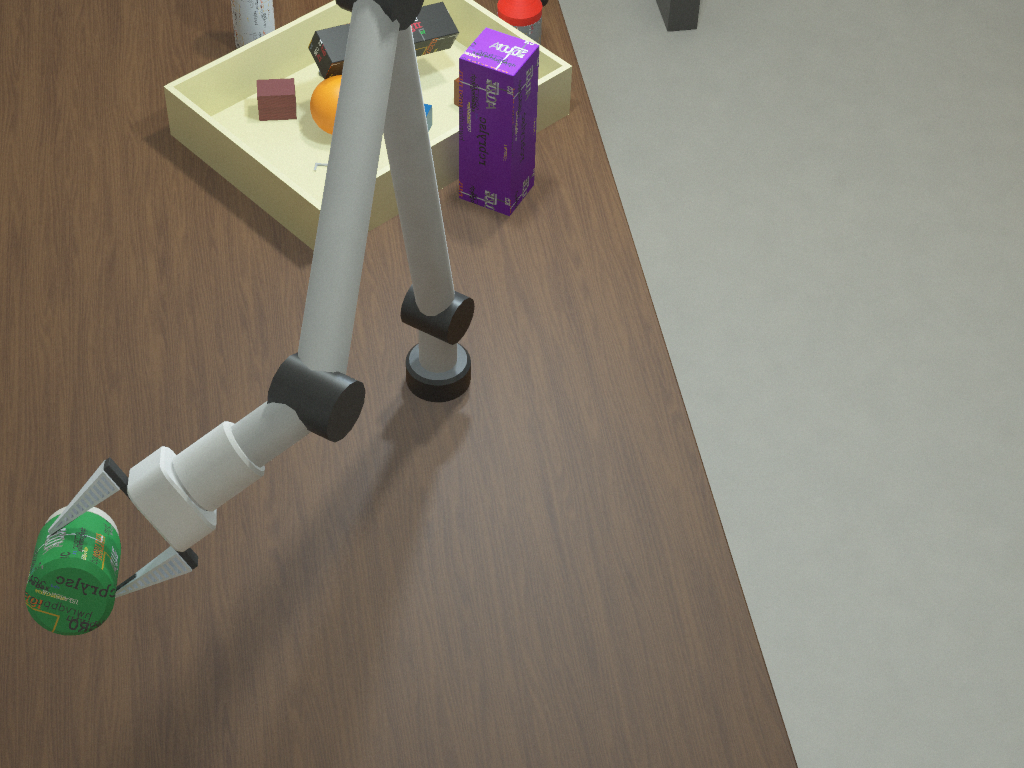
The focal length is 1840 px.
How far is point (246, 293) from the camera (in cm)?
210.0
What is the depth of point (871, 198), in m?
3.469
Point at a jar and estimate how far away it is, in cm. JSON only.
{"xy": [74, 574], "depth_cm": 144.5}
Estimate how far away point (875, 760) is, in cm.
264.2
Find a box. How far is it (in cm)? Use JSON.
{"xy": [497, 120], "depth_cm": 210.1}
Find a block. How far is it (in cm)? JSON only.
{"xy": [276, 99], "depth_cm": 228.2}
